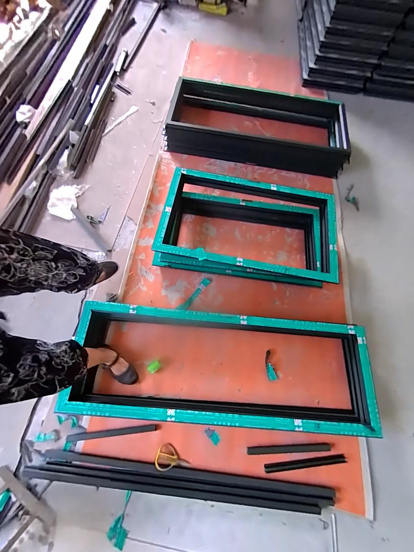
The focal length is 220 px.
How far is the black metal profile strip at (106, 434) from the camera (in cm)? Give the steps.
Edge pixels: (65, 439), (159, 425)
Real size ≈ 44.1 cm
Apparent size = √((159 − 65)² + (439 − 425)²) = 95 px
Depth = focal length × real size / apparent size = 220 × 44.1 / 95 = 102.1 cm
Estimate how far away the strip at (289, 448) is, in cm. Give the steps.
Edge pixels: (246, 451), (332, 447)
Real size ≈ 40.1 cm
Apparent size = √((332 − 246)² + (451 − 447)²) = 86 px
Depth = focal length × real size / apparent size = 220 × 40.1 / 86 = 102.6 cm
